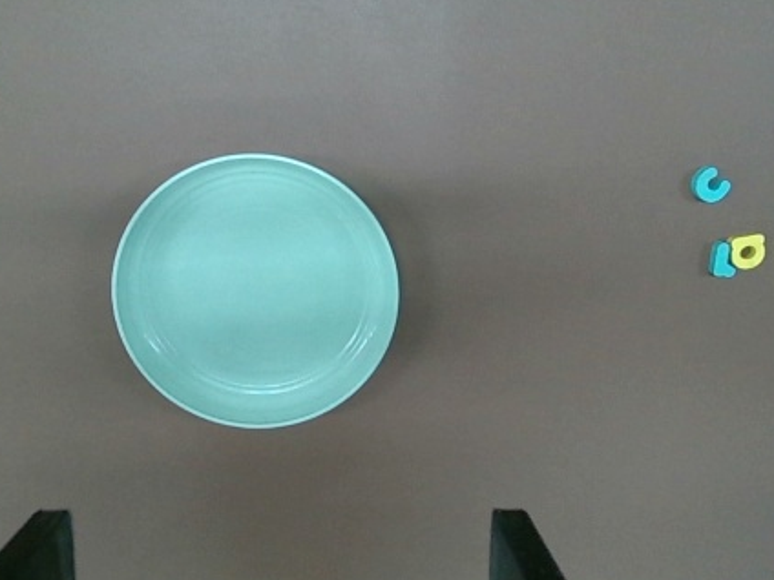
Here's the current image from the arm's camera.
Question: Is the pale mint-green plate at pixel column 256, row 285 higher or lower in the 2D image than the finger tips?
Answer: higher

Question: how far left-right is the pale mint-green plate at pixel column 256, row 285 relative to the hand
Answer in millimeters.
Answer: left by 42

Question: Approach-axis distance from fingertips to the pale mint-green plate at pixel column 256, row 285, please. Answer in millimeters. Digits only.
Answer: 347

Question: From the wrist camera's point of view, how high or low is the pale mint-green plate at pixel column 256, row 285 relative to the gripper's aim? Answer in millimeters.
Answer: up by 12

